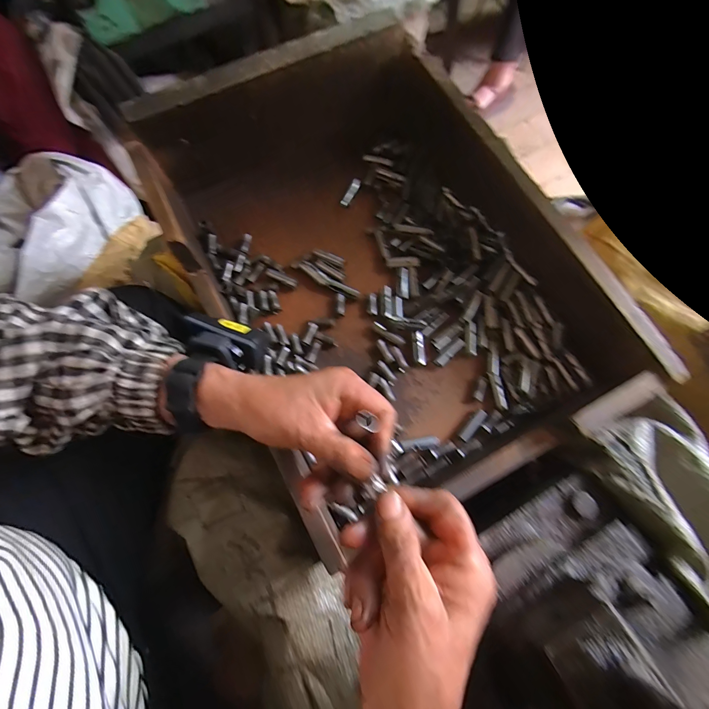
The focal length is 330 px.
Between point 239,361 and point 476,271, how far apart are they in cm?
26.8

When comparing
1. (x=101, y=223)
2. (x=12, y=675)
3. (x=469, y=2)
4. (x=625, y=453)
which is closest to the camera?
(x=12, y=675)

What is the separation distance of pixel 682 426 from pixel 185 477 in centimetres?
47.2

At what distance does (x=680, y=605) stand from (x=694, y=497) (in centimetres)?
8.8

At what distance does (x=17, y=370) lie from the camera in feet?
0.742

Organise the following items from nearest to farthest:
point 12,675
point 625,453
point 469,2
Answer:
point 12,675 < point 625,453 < point 469,2

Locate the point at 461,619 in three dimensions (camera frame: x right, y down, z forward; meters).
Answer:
(0.055, 0.135, 0.170)

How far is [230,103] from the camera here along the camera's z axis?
1.101 feet

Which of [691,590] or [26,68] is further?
[26,68]

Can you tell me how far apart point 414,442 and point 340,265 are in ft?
0.695

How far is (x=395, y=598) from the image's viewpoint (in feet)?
0.555

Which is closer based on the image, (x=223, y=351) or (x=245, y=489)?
(x=223, y=351)

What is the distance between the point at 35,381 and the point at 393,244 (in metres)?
0.345

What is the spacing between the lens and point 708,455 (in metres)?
0.288

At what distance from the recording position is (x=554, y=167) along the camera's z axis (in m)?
1.000

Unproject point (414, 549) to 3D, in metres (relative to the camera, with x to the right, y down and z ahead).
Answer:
(0.033, 0.108, 0.185)

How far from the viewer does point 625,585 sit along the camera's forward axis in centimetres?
25.1

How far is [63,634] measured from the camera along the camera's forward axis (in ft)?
0.698

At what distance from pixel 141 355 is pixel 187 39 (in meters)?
0.762

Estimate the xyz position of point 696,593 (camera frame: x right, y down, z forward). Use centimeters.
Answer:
(26.3, 18.4, 25.6)

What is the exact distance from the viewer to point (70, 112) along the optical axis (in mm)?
612

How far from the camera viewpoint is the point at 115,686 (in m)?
0.237

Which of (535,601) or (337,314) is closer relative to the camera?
(535,601)
